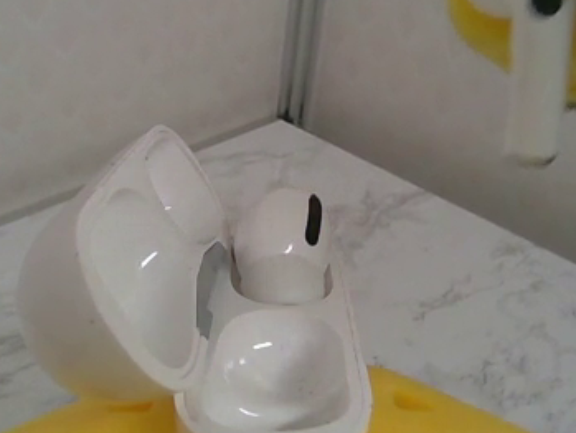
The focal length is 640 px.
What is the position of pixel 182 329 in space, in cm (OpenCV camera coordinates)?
(-1.2, 1.2, 7.1)

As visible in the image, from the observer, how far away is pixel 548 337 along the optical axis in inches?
22.23

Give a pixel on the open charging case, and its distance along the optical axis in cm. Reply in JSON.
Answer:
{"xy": [269, 392], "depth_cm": 7.2}

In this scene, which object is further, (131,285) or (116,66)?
(116,66)

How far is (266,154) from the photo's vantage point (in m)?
0.782

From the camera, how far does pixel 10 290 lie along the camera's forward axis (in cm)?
53.1

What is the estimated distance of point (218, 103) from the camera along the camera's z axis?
32.39 inches

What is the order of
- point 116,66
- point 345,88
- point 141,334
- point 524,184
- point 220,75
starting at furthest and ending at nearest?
1. point 345,88
2. point 220,75
3. point 524,184
4. point 116,66
5. point 141,334

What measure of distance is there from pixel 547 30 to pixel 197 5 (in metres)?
0.696

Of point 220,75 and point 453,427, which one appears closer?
point 453,427

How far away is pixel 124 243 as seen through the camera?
0.070 meters

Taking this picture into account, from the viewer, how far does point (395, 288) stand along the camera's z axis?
23.48 inches

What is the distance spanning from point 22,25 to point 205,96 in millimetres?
269

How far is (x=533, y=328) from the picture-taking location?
573 millimetres

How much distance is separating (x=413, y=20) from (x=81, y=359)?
765 mm

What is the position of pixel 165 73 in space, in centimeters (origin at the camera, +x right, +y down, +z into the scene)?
(-14.0, -16.3, 72.8)

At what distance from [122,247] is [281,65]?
84.0cm

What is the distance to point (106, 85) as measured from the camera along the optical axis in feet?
2.201
